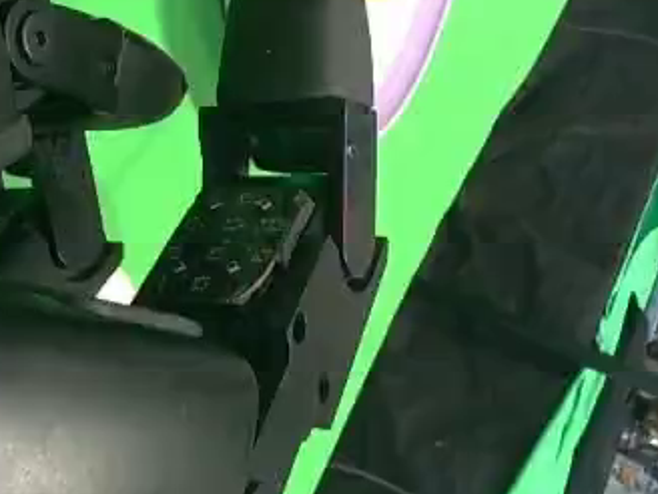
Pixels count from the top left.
depth reading for pixel (211,3): 246 mm.
camera-to-pixel (532,254) distance: 955 mm.
pixel (460,272) z distance from camera: 960 mm.
range to pixel (486,320): 909 mm.
pixel (532,209) depth (from camera): 983 mm.
pixel (436,330) z distance from camera: 916 mm.
measured depth of pixel (504,153): 1024 mm.
